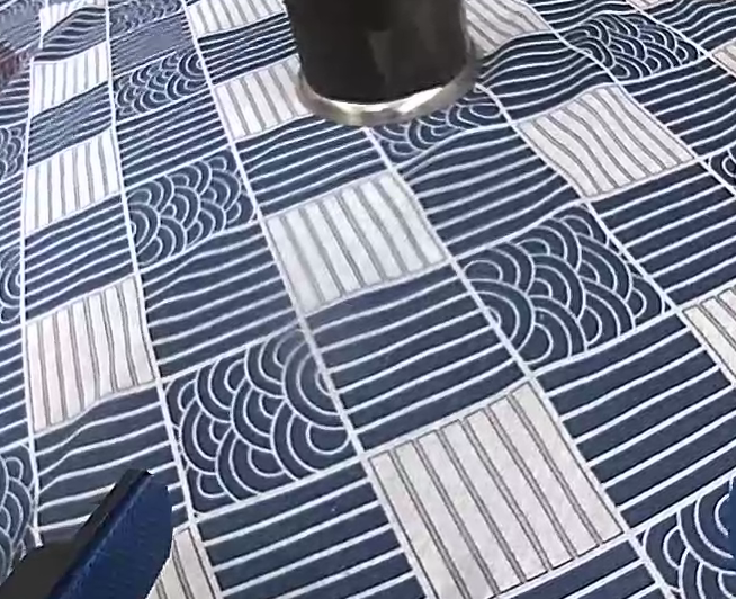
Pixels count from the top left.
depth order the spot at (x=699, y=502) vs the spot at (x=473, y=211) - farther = spot at (x=473, y=211)
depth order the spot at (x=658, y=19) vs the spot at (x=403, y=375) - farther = spot at (x=658, y=19)
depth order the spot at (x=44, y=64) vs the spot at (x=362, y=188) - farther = spot at (x=44, y=64)
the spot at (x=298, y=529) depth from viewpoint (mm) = 256
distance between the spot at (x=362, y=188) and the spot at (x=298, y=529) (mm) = 185
